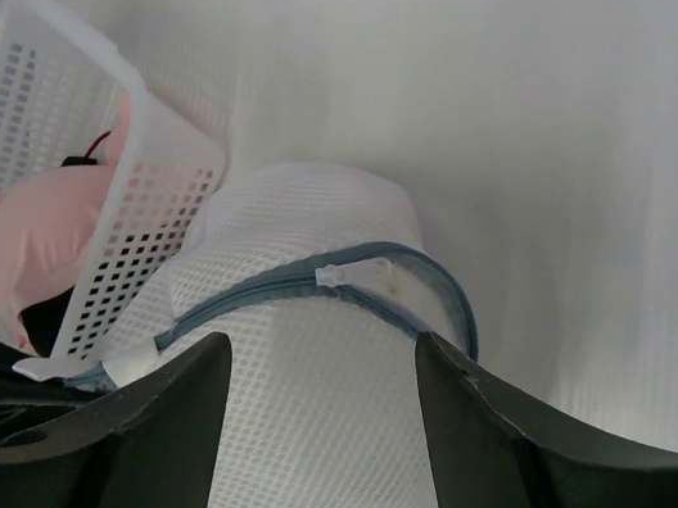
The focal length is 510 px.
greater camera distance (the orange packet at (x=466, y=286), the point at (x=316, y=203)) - No orange packet in view.
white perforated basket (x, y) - (x=40, y=127)
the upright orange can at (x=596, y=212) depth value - Not in this picture.
